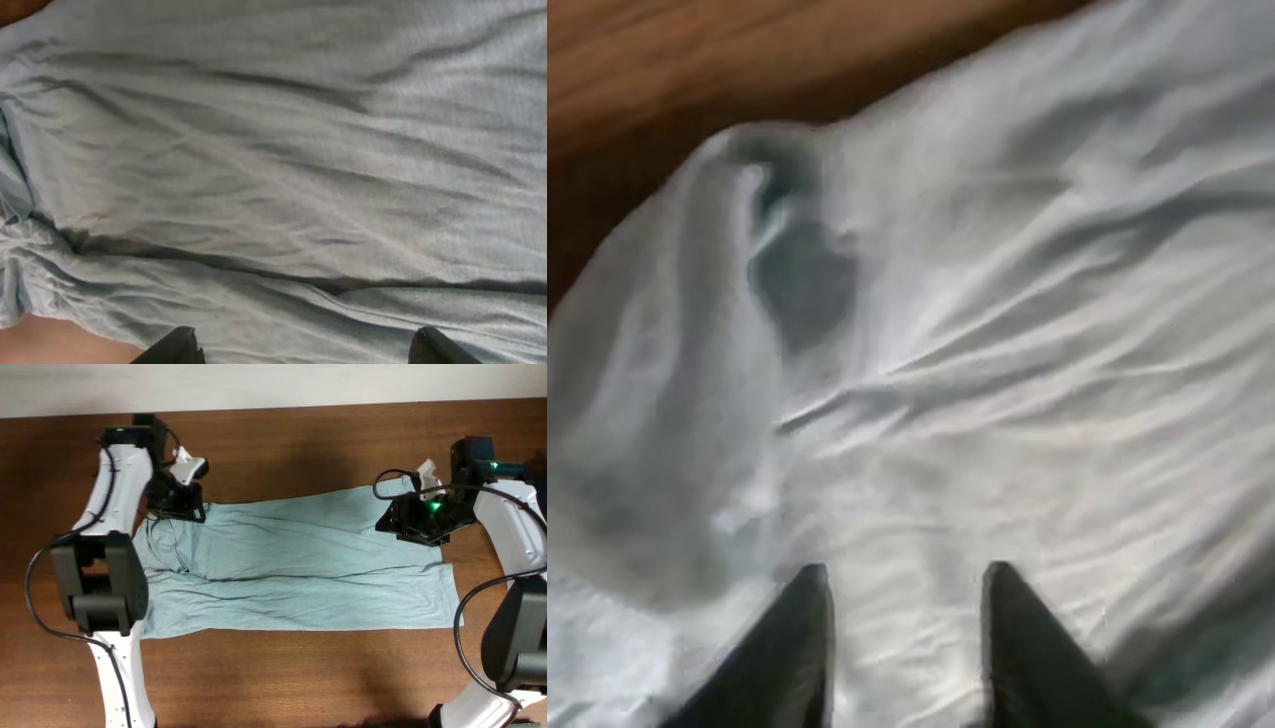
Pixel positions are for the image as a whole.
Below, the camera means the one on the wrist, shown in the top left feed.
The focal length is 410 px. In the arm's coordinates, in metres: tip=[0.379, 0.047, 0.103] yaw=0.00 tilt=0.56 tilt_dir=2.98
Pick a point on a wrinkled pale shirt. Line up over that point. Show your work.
Wrinkled pale shirt: at (344, 163)
Spot straight below the gripper: (434, 206)
Gap right in the picture ≈ -0.045 m
Gap up in the picture ≈ 0.013 m
Picture right, in the arm's axes = (cos(yaw), sin(yaw)) = (cos(0.00), sin(0.00)) = (1.000, 0.000)
Picture up, in the arm's axes = (-sin(yaw), cos(yaw)) = (0.000, 1.000)
Move = gap right × picture right + gap up × picture up = -0.045 × (1.000, 0.000) + 0.013 × (0.000, 1.000) = (-0.045, 0.013) m
Target = tip + move = (0.379, 0.047) + (-0.045, 0.013) = (0.334, 0.060) m
Distance to move = √((-0.045)² + 0.013²) = 0.047 m
Lined up before the move (within 0.02 m)? 0.047 ≥ 0.02, so no
